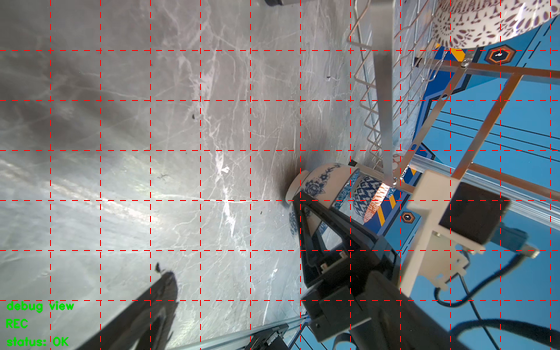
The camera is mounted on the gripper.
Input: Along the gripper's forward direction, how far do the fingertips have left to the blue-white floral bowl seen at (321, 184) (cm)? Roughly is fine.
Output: ~12cm
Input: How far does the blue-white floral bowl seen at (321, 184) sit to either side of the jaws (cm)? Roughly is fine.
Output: 5cm to the right
